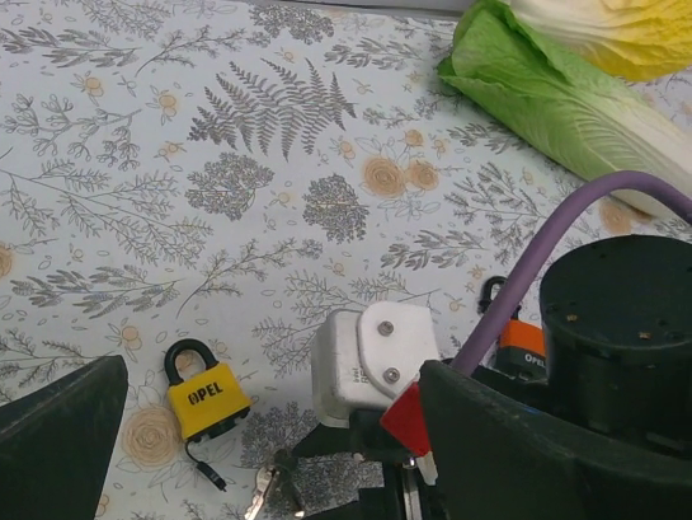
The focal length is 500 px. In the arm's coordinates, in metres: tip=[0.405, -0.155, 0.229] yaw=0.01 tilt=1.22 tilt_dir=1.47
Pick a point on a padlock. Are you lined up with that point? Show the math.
Padlock: pixel (211, 401)
Spot straight below the gripper: (189, 427)
Offset right in the picture: about 0.012 m
Offset up in the picture: about 0.017 m
Picture right, in the arm's axes = (cos(yaw), sin(yaw)) = (cos(0.01), sin(0.01)) = (1.000, 0.010)
Picture up, in the arm's axes = (-sin(yaw), cos(yaw)) = (-0.010, 1.000)
Move = offset right * picture right + offset up * picture up = 0.012 * (1.000, 0.010) + 0.017 * (-0.010, 1.000) = (0.012, 0.017) m
New position = tip + move = (0.405, -0.155) + (0.012, 0.017) = (0.417, -0.138) m
Distance to move = sqrt(0.012^2 + 0.017^2) = 0.021 m
Lined up (within 0.02 m)? 0.021 >= 0.02, so no
